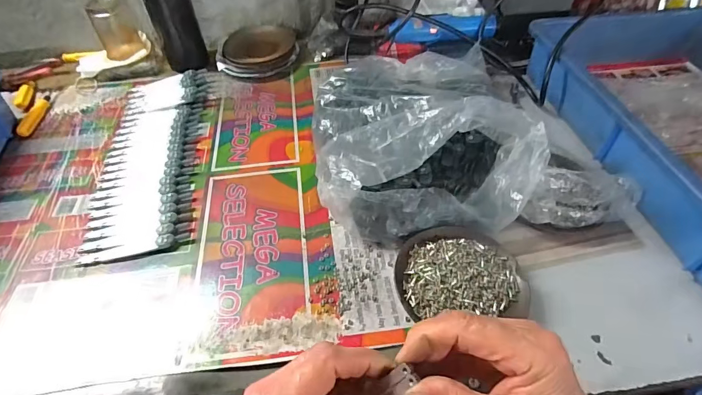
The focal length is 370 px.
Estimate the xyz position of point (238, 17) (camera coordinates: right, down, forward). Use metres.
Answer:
(-0.191, -0.307, 0.626)

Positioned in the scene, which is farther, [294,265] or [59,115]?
[59,115]

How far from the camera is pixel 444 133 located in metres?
0.396

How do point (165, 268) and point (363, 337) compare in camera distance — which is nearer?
point (363, 337)

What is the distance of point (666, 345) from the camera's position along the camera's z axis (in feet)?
1.052

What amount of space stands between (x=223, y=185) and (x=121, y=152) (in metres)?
0.153

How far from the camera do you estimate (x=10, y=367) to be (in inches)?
11.82

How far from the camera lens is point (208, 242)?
38.6 centimetres

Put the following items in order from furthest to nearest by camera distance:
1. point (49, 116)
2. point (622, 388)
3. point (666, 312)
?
point (49, 116)
point (666, 312)
point (622, 388)

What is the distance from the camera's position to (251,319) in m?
0.330

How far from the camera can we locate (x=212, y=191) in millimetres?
431

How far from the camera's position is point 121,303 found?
0.340 meters

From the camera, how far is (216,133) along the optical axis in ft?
1.638

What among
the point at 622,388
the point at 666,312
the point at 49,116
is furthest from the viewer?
the point at 49,116

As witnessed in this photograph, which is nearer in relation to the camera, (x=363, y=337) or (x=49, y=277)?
(x=363, y=337)

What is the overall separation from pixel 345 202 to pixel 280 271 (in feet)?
0.307

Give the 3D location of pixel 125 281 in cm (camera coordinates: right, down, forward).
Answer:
(-21.8, 8.1, 35.6)

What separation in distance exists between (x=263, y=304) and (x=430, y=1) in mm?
520

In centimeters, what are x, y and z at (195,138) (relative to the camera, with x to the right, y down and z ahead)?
(-20.6, -7.8, 48.7)

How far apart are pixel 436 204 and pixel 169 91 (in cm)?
42.0

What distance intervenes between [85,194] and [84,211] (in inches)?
1.00

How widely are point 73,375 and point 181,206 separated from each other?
0.178m

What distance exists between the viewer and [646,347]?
1.048 ft
